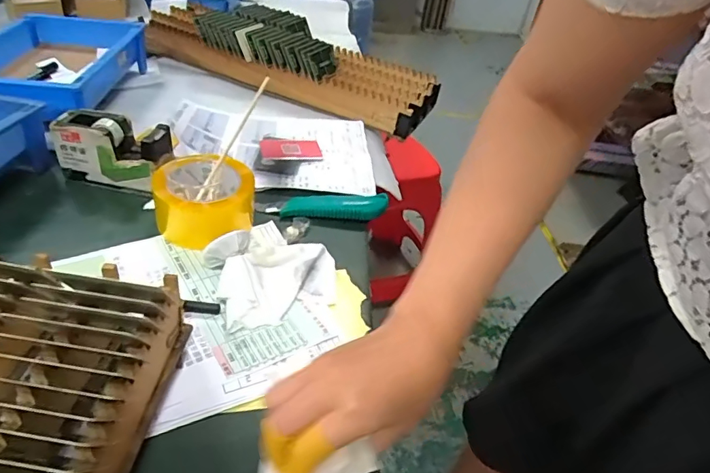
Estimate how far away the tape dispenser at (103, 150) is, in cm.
61.6
